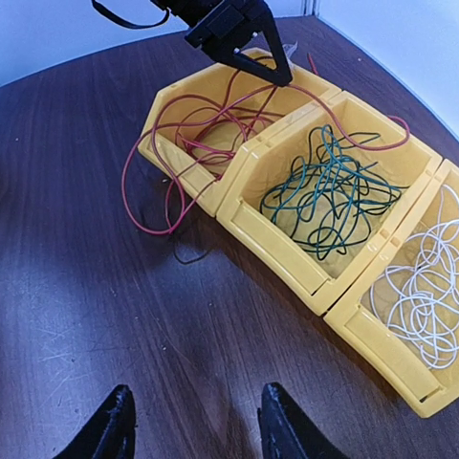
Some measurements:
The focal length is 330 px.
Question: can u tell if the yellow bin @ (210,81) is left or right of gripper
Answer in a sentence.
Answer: Relative to the end effector, the yellow bin @ (210,81) falls on the right.

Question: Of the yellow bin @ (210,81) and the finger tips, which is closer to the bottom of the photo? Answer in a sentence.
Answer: The finger tips are closer to the bottom edge than the yellow bin @ (210,81).

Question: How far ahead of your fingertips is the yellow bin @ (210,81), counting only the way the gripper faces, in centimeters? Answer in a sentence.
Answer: In the gripper's forward direction, the gap from the tips to the yellow bin @ (210,81) measures 29.3 centimeters.

